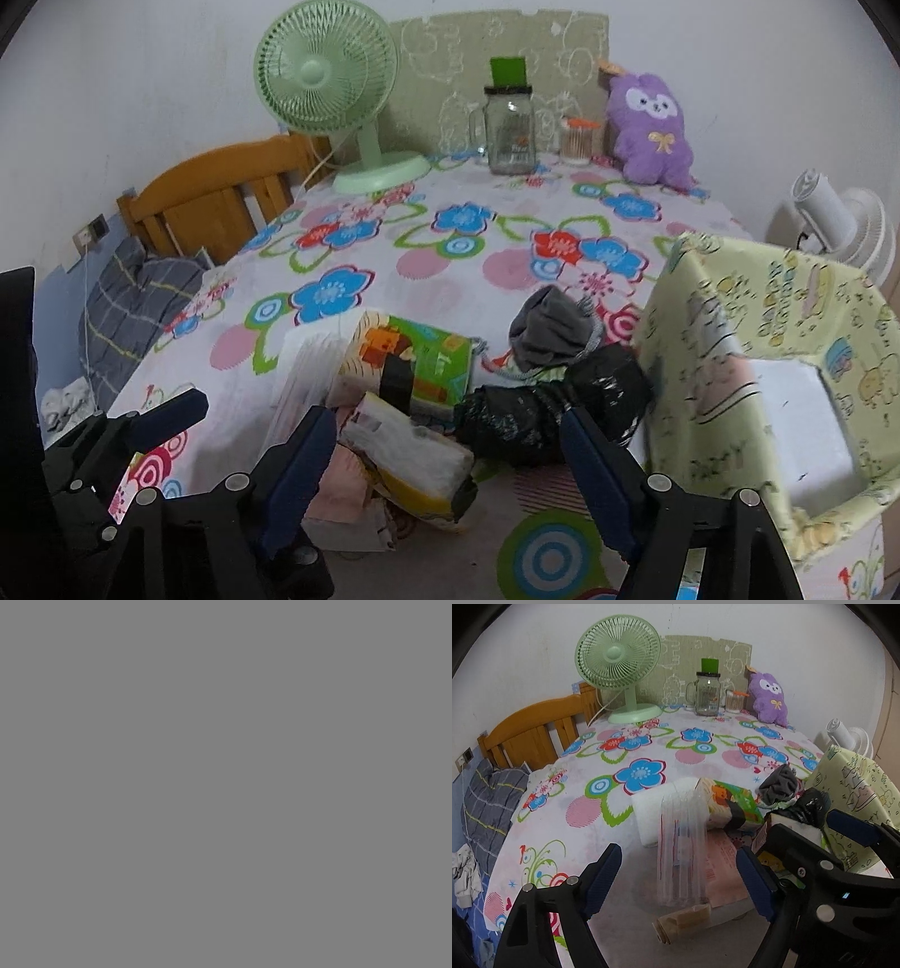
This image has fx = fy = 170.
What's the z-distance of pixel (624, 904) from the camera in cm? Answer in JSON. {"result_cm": 13.0}
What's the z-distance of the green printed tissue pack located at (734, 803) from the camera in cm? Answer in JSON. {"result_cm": 17.2}
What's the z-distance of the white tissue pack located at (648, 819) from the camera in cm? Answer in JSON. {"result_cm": 17.6}
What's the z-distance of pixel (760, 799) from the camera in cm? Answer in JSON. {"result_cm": 22.3}
